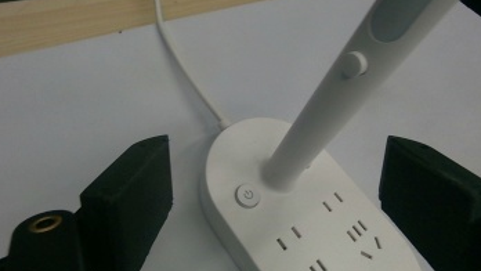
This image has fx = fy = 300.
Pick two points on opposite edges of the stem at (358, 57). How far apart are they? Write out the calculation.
True span: about 2.1 cm
Endpoints: (344, 45), (383, 81)
Span in pixels = sqrt((383 - 344)^2 + (81 - 45)^2) = 53 px
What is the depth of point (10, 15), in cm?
28.3
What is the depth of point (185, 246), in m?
0.195
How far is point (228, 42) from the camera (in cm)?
31.6
